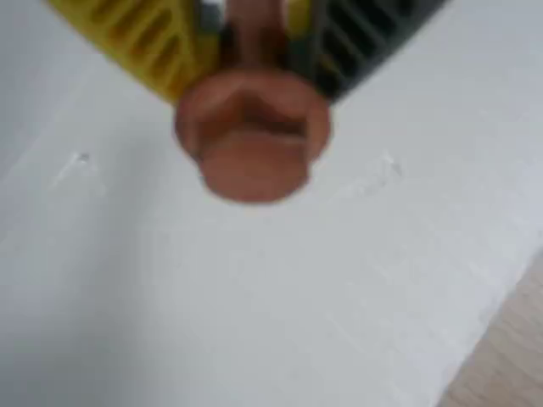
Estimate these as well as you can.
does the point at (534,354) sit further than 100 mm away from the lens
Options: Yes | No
Yes
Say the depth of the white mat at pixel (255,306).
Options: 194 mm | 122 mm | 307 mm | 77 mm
194 mm
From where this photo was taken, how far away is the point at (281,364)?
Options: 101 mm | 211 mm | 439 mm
211 mm
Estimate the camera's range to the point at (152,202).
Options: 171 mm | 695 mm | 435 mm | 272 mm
171 mm
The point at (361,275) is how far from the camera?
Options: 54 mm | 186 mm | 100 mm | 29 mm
186 mm
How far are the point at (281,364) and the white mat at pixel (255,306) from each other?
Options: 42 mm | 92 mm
42 mm
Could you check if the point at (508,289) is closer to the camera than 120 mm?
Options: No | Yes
No
